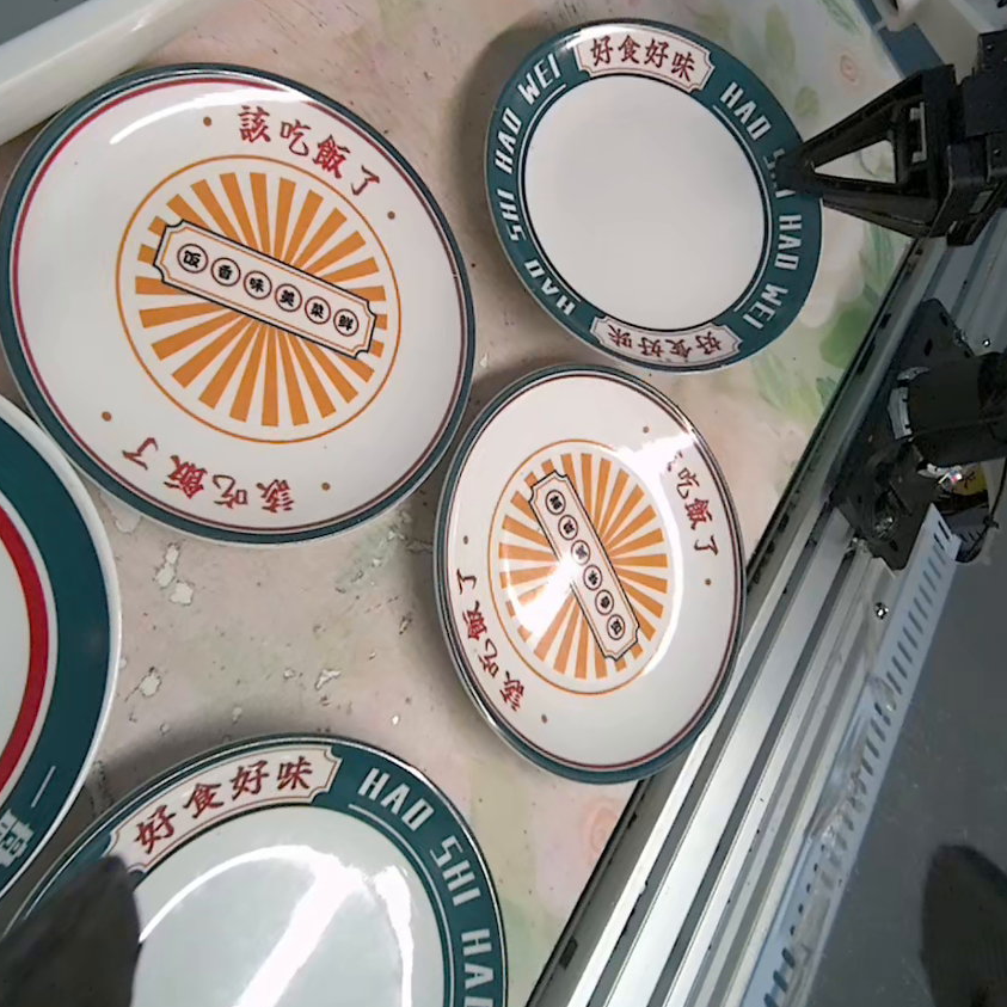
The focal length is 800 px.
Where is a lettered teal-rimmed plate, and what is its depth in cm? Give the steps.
Pixel: (656, 233)
Endpoints: (600, 23), (701, 368)
Size in pixels = √((701 - 600)² + (368 - 23)²) = 359 px
True size ≈ 18.7 cm
Distance = focal length · true size / size in pixels = 800 · 18.7 / 359 = 41.7 cm
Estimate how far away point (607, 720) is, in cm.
37.4
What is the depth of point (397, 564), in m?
0.342
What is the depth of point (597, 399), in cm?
39.6
